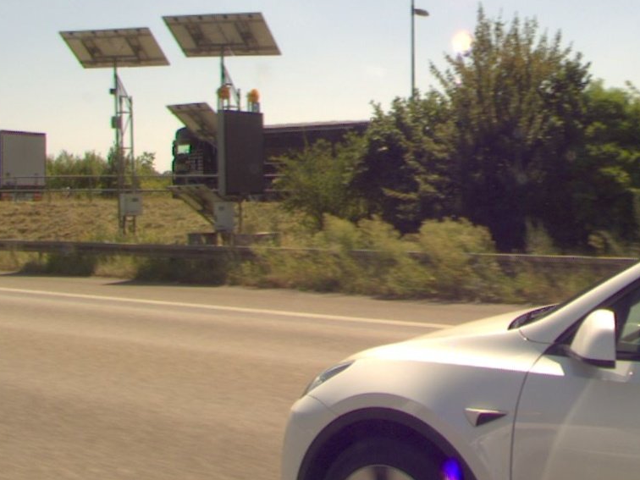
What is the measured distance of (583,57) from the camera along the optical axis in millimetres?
19283

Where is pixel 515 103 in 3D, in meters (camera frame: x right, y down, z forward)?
(4.71, -3.17, 19.49)

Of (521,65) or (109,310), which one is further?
(521,65)

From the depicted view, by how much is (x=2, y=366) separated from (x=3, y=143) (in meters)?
40.7

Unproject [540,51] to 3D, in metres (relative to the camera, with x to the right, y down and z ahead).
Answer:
(5.81, -4.80, 21.18)

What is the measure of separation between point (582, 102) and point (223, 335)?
12106 mm

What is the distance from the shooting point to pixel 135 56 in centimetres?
2501

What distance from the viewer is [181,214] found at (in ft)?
95.0

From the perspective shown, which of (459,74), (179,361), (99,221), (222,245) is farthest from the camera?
(99,221)

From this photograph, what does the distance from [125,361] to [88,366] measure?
39 cm

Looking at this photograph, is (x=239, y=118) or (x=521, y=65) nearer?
(x=521, y=65)

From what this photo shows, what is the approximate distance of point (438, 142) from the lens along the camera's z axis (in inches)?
848

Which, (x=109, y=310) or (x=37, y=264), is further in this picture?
(x=37, y=264)

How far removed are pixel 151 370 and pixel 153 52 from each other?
18018 mm

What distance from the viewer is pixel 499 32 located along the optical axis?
821 inches

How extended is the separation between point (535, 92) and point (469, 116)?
6.90ft

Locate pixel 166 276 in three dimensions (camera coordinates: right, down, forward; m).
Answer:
(-3.34, 0.77, 19.44)

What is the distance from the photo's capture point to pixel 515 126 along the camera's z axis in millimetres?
18361

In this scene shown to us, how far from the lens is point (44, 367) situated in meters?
8.70

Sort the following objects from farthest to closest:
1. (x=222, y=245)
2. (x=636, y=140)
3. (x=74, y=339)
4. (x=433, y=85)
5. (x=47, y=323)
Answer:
(x=222, y=245)
(x=433, y=85)
(x=636, y=140)
(x=47, y=323)
(x=74, y=339)

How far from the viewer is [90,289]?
57.0 ft

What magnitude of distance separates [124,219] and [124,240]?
590 mm

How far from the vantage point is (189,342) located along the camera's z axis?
10.3m
